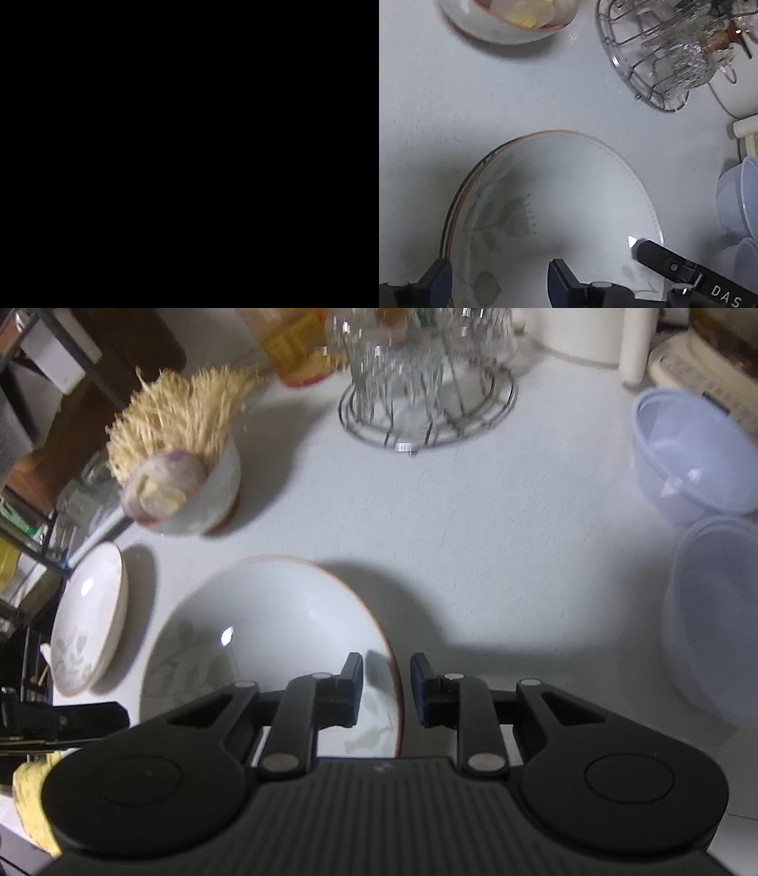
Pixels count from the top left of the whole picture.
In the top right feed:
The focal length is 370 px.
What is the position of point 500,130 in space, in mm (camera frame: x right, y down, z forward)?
(-51, -18, 275)

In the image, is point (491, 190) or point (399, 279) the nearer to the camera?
point (399, 279)

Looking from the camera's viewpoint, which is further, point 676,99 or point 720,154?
point 720,154

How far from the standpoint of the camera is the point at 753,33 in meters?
0.388

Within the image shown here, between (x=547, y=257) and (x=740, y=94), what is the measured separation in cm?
41.5

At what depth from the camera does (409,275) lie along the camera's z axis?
7.89 inches

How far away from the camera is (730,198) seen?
1.451ft

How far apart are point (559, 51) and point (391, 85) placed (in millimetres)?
166

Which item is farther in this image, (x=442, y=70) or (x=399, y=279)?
(x=442, y=70)

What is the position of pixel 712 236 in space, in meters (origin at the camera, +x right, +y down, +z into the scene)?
(0.186, 0.100, 0.435)

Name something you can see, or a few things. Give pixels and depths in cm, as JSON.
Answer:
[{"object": "pale bowl", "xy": [498, 17], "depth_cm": 22.0}, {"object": "white bench", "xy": [385, 188], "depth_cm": 20.6}]

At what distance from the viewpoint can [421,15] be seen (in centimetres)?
25.6

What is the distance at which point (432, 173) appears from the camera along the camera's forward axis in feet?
0.755

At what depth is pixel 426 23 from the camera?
0.843 feet

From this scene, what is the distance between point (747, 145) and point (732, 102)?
6.8cm

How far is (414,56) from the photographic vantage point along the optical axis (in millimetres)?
243

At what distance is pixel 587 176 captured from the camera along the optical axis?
278 millimetres

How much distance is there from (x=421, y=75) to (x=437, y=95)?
19 mm
